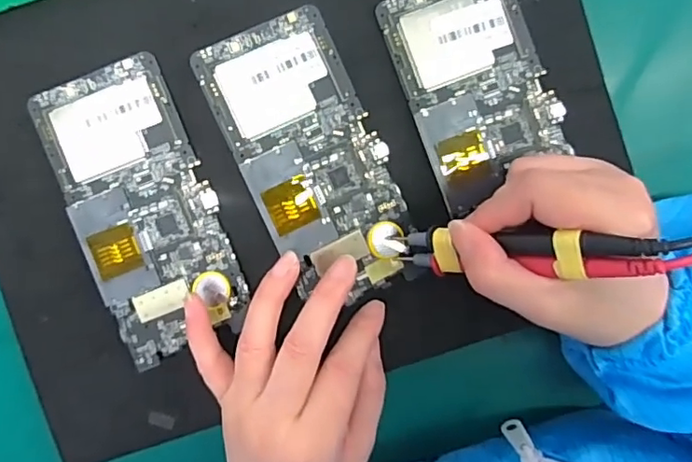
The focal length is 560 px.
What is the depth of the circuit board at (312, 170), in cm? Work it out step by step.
Edges: (250, 28), (374, 286)
Physical size ~ 15.1 cm
Size in the image = sqrt((374 - 250)**2 + (286 - 28)**2) = 286 px
Depth = focal length * physical size / size in the image = 560 * 15.1 / 286 = 29.6 cm
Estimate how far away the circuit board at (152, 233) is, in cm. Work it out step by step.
Edges: (74, 80), (185, 346)
Physical size ~ 15.4 cm
Size in the image = sqrt((185 - 74)**2 + (346 - 80)**2) = 288 px
Depth = focal length * physical size / size in the image = 560 * 15.4 / 288 = 29.9 cm
